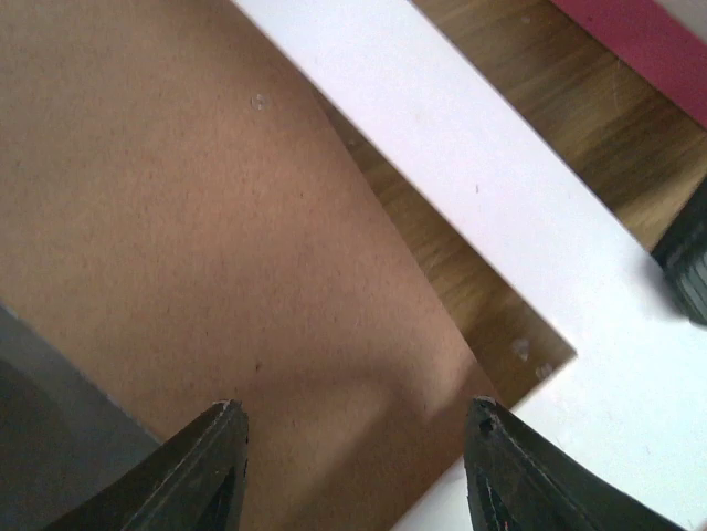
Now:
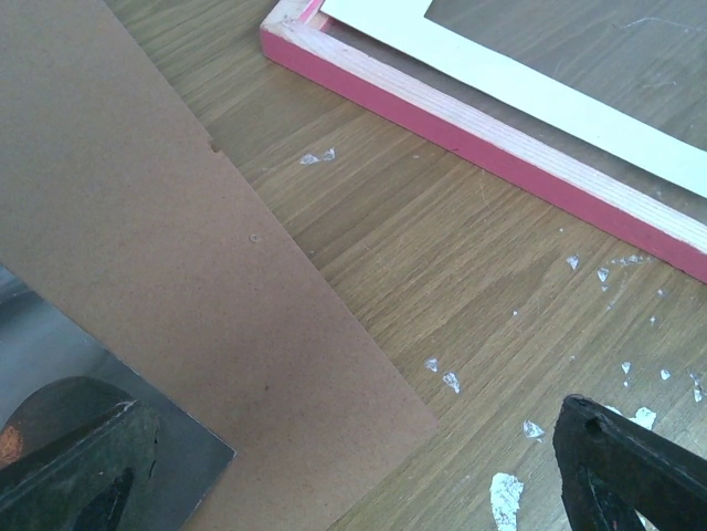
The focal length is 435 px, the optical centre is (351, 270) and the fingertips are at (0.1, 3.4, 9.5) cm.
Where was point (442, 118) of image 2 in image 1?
out of view
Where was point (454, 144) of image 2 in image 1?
[589, 8]
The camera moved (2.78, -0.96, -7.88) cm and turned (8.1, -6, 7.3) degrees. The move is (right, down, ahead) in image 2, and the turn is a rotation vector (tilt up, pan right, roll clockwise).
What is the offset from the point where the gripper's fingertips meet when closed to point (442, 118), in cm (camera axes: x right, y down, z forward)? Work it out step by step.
Same point in image 1: out of view, so can't triangulate
Estimated depth ≈ 20.5 cm
Right of the camera = (x - centre x) · depth / focal length = (442 - 351) · 20.5 / 435 = 4.3 cm
Down from the camera = (y - centre y) · depth / focal length = (118 - 270) · 20.5 / 435 = -7.2 cm
Offset = (right, down, depth) - fingertips = (4.3, -7.2, 20.5) - (0.1, 3.4, 9.5) = (4.2, -10.6, 11.0) cm
Would the fingertips close on that exact spot? no
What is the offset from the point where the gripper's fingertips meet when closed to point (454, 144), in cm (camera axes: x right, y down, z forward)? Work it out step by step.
Same point in image 1: (589, 8)
Lens distortion: small
Without the rotation = (589, 8) rotated by (-8.1, 6, -7.3) degrees = (598, 44)
Disparity in x = 598 - 454 = 144 px
Pixels from centre = 598 - 351 = 247 px
Depth = (focal length · move right - pixels from centre · move ahead) / disparity = (435 · 2.78 - 247 · (-7.88)) / 144 = (1209.3 - (-1946.36)) / 144 = 3155.66 / 144 = 21.9 cm
Right of the camera = (x - centre x) · depth / focal length = (454 - 351) · 21.9 / 435 = 5.2 cm
Down from the camera = (y - centre y) · depth / focal length = (144 - 270) · 21.9 / 435 = -6.3 cm
Offset = (right, down, depth) - fingertips = (5.2, -6.3, 21.9) - (0.1, 3.4, 9.5) = (5.1, -9.7, 12.4) cm
Would the fingertips close on that exact spot? no
